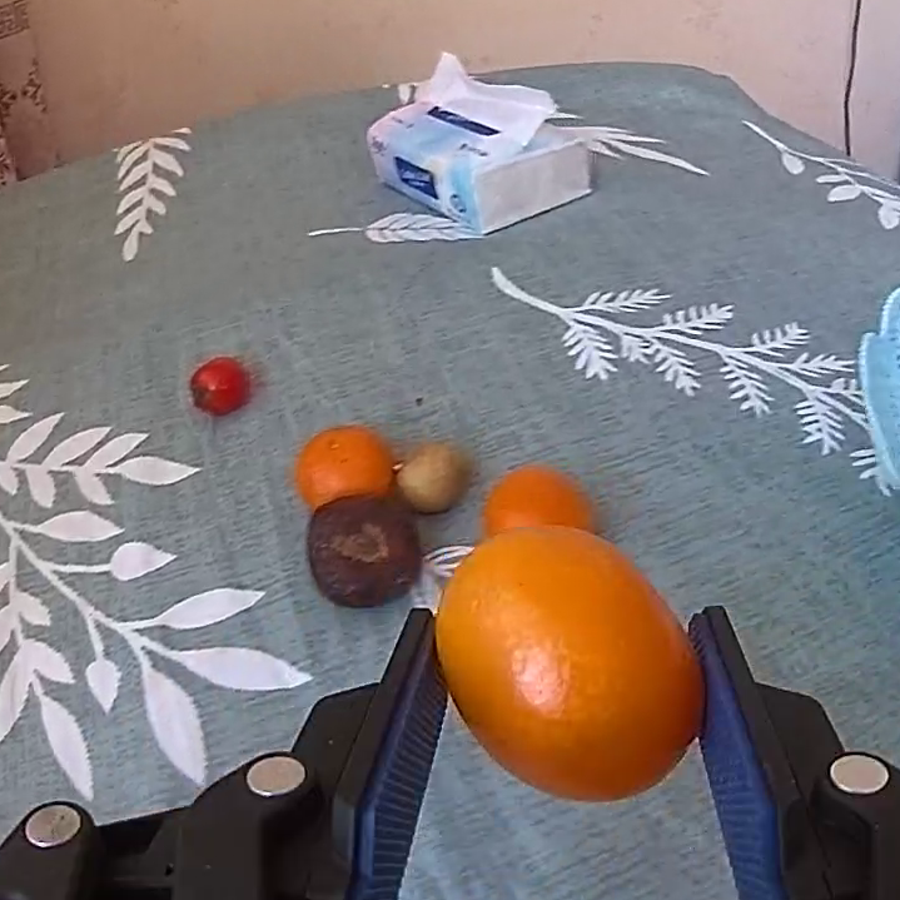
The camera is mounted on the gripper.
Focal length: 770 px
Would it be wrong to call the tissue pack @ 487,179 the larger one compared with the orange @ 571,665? No
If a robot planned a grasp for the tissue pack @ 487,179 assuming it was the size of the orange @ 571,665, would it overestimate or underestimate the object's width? Underestimate
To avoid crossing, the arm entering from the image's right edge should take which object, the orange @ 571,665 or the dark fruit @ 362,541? The orange
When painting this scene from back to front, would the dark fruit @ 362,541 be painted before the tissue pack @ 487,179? No
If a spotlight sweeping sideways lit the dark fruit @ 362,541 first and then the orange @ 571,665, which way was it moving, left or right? Right
